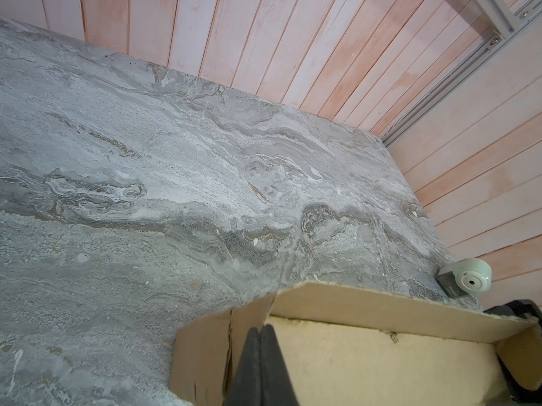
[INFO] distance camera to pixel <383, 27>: 22 inches
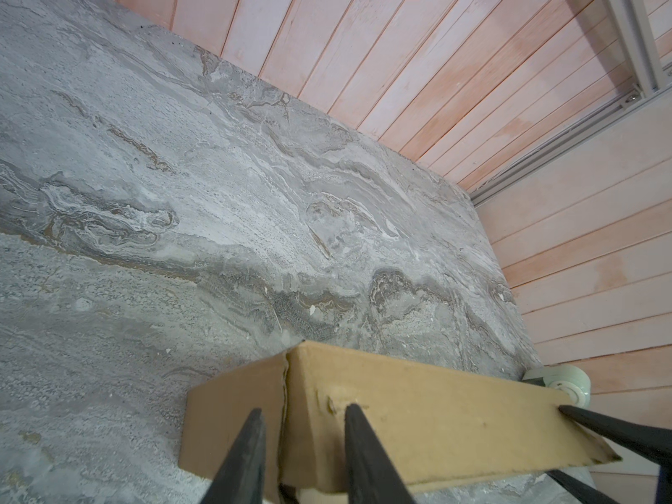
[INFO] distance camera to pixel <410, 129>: 25 inches
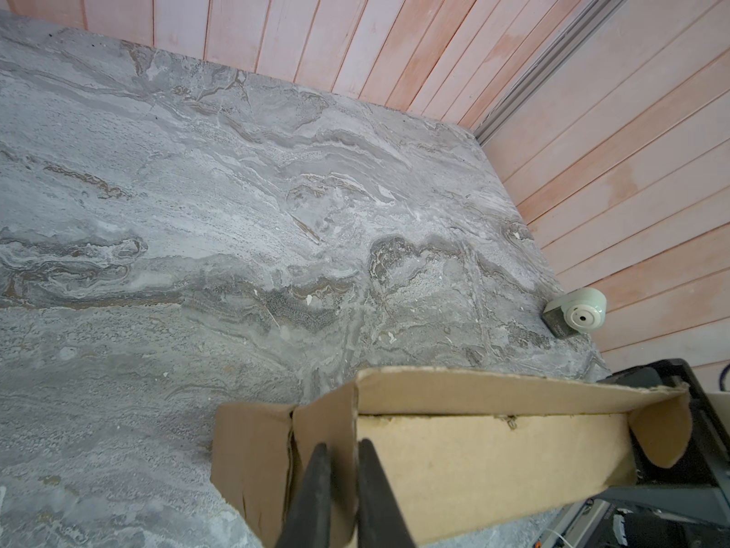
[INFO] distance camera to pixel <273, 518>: 4 inches
